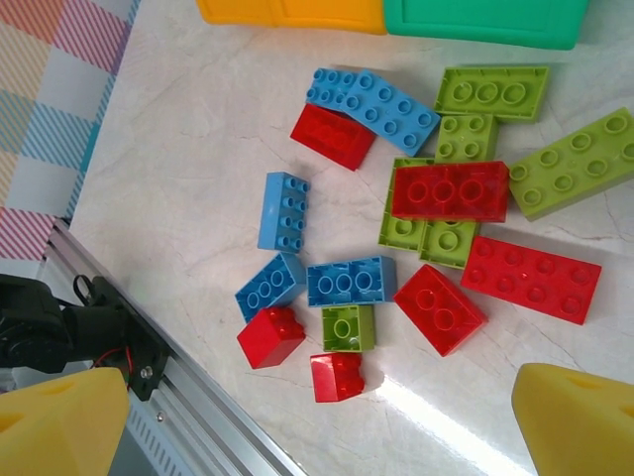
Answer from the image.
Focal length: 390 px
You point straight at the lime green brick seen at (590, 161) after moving 0.14m to the right and 0.02m up.
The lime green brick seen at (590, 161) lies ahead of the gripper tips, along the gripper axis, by 0.13m.
